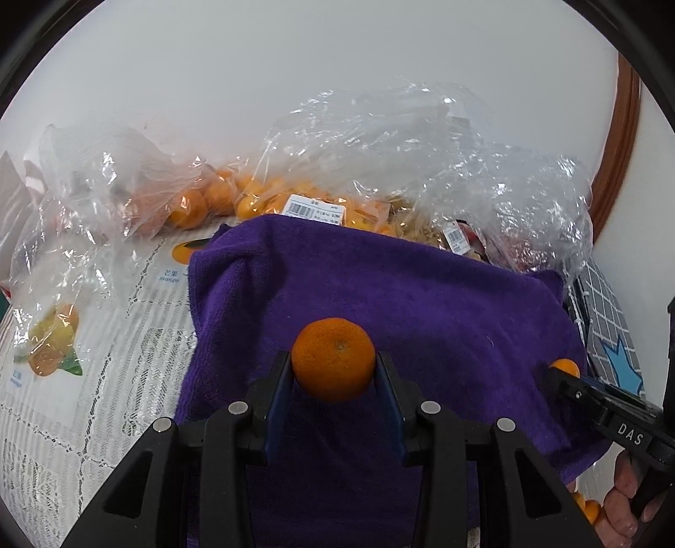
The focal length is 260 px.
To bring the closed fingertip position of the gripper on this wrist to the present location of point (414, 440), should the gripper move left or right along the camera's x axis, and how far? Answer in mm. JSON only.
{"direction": "right", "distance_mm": 25}

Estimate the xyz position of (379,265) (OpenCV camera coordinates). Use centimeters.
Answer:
(3.9, -2.3, 21.7)

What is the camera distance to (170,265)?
0.606 feet

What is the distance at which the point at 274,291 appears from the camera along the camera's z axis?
0.602ft

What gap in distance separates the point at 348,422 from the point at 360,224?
0.561 feet

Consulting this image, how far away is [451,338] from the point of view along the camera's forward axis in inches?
7.46

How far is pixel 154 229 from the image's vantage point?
17.6cm

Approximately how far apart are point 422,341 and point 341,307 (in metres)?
0.066

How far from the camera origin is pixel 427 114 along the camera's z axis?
0.646 ft

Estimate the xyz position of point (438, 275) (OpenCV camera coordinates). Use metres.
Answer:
(0.098, -0.015, 0.227)

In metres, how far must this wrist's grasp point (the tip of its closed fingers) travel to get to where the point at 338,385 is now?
0.026

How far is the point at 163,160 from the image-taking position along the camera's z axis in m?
0.182

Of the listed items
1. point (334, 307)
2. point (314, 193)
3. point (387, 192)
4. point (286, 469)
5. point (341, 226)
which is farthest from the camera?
point (387, 192)

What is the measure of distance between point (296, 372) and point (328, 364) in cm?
1.6

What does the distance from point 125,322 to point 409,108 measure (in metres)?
0.313

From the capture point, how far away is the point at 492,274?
0.230 m

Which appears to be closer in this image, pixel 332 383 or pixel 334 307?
pixel 332 383

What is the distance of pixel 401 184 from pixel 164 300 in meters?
0.268

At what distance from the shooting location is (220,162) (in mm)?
266

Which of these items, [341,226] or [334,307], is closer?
[334,307]

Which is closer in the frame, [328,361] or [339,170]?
[328,361]

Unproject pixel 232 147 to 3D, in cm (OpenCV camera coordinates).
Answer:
(-12.1, -17.3, 26.0)

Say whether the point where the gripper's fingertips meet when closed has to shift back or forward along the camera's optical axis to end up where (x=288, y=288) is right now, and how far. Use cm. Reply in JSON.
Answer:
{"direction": "forward", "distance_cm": 6.1}

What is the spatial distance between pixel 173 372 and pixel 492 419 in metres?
0.210

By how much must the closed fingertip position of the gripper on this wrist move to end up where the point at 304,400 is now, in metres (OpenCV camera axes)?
(-0.015, 0.024, 0.001)

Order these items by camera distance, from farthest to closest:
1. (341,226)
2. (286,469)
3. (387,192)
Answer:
(387,192), (341,226), (286,469)

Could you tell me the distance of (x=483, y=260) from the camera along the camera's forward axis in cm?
25.5
